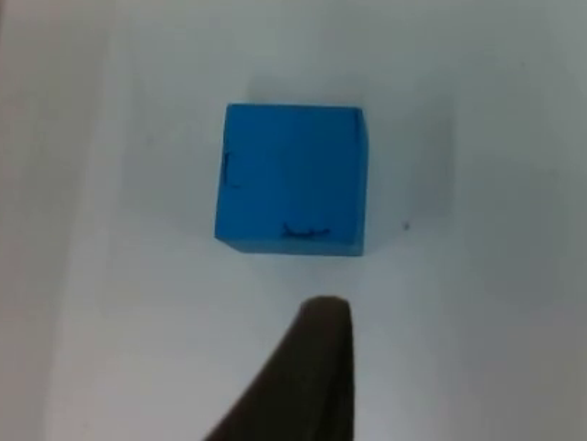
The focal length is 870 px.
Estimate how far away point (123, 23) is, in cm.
37.7
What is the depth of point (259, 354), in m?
0.337
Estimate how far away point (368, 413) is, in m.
0.330
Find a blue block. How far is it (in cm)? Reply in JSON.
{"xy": [292, 196], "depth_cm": 30.2}
